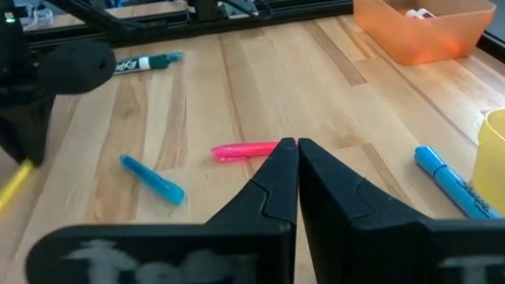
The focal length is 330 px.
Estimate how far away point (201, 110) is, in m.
0.376
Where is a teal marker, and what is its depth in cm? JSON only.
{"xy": [144, 62], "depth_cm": 44.8}
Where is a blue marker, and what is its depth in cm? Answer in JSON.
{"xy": [451, 183], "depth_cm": 25.9}
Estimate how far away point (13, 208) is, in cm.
27.8
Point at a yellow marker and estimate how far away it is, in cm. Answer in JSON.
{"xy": [9, 191], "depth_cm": 28.9}
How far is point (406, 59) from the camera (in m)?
0.427
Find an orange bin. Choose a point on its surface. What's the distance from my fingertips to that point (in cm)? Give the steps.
Where the fingertips would meet: at (302, 155), depth ≈ 10.9 cm
Orange bin: at (420, 41), depth ≈ 40.8 cm
Forward = object depth − fingertip depth = 40.8 − 10.9 = 29.9 cm
Right of the fingertips ≈ 17.4 cm
Down from the fingertips ≈ -9.0 cm
Straight-line distance = √(forward² + right² + down²) = √(29.9² + 17.4² + (-9.0)²) = 35.7 cm
